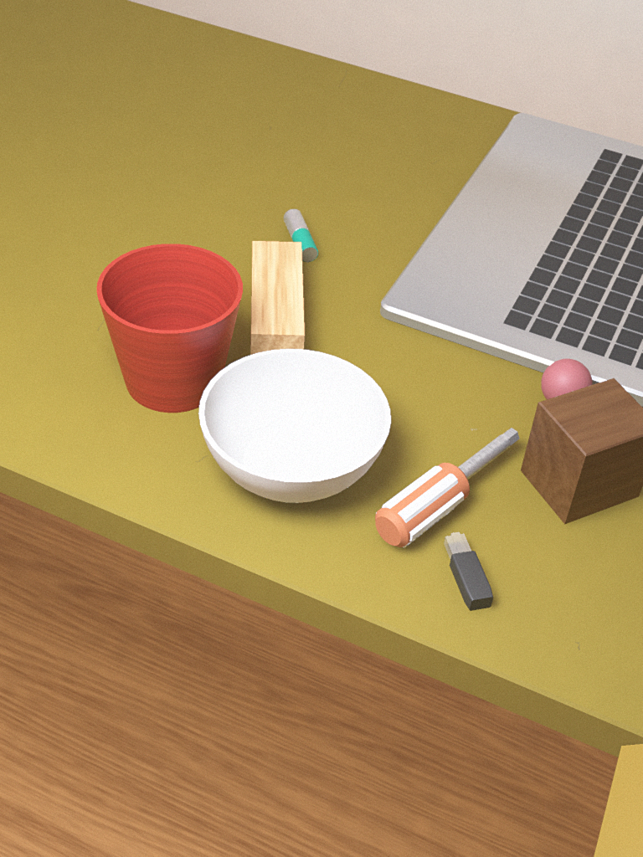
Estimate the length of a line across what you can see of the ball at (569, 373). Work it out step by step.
True span: about 3.0 cm
Endpoints: (541, 383), (587, 368)
Span in pixels = sqrt((587 - 541)^2 + (383 - 368)^2) = 48 px
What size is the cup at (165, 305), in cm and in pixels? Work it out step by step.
True span: about 10.6 cm
Endpoints: (141, 404), (180, 244)
Span in pixels = sqrt((180 - 141)^2 + (404 - 244)^2) = 165 px
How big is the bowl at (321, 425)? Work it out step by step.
True span: about 11.1 cm
Endpoints: (201, 425), (389, 425)
Span in pixels = 389 - 201 = 188 px
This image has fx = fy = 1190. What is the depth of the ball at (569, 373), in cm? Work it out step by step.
Distance = focal length * true span / span in pixels = 1190 * 3.0 / 48 = 74.4 cm
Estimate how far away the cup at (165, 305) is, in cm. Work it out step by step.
Distance = focal length * true span / span in pixels = 1190 * 10.6 / 165 = 76.4 cm
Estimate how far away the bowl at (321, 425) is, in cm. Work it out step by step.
Distance = focal length * true span / span in pixels = 1190 * 11.1 / 188 = 70.3 cm
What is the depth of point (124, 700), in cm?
147.3
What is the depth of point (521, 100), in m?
1.19
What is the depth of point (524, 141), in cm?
101.2
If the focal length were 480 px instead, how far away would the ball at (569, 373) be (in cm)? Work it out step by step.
Distance = focal length * true span / span in pixels = 480 * 3.0 / 48 = 30.0 cm
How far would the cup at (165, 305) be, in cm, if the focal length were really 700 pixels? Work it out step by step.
Distance = focal length * true span / span in pixels = 700 * 10.6 / 165 = 45.0 cm
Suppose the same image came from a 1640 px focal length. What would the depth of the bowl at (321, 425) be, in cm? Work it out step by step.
Distance = focal length * true span / span in pixels = 1640 * 11.1 / 188 = 96.8 cm
